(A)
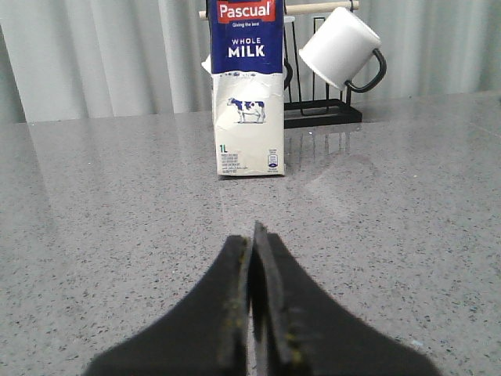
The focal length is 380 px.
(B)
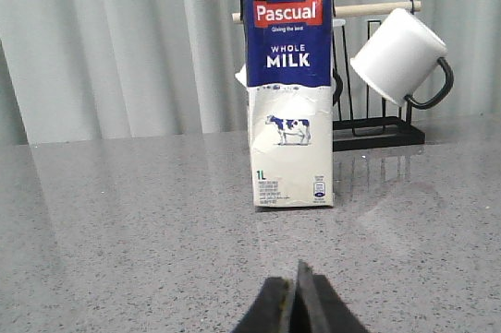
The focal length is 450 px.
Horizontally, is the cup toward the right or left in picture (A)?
right
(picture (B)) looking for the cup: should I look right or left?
right
